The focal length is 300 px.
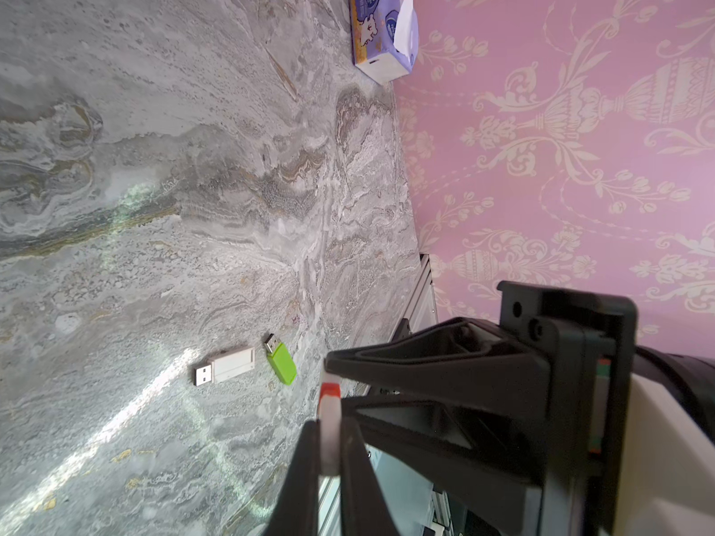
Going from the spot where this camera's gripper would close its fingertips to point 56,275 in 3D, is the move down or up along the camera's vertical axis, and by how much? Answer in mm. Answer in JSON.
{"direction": "up", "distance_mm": 45}

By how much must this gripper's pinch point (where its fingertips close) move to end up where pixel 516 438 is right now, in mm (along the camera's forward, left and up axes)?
(26, -69, -12)

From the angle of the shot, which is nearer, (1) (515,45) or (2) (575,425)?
(2) (575,425)

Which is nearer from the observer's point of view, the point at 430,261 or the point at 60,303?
the point at 60,303

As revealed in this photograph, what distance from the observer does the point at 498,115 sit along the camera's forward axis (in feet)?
1.89

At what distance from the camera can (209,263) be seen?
22.0 cm

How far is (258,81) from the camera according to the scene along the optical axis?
0.26 meters

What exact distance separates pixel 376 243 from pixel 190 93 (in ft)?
1.09

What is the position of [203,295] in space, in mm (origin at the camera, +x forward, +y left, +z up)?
(216, 116, -19)

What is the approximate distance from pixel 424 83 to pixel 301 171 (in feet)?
1.34

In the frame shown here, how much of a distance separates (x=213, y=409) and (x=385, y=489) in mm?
426

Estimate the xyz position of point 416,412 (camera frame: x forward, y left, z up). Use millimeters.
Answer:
(150, -28, -66)

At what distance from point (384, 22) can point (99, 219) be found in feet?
1.30

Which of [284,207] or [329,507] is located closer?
[284,207]

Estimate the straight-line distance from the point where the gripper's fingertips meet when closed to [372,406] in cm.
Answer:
4.7

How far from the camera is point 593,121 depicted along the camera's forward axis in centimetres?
53.2

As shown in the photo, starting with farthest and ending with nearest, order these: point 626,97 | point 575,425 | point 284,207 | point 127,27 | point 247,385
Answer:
point 626,97 → point 284,207 → point 247,385 → point 127,27 → point 575,425

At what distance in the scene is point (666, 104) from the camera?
1.616ft

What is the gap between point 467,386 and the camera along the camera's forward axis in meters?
0.11

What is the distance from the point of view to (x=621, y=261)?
24.42 inches

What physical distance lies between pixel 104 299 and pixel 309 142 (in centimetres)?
24.3

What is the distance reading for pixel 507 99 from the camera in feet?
1.84

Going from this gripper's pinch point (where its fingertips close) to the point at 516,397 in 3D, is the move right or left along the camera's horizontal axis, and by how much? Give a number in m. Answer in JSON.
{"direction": "right", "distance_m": 0.063}

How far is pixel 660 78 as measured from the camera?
0.48 meters

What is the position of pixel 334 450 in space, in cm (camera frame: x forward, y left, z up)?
(8.3, 0.7, -4.7)

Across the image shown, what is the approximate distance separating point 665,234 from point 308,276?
63.6 centimetres

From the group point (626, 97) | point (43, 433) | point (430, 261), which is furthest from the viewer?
point (430, 261)
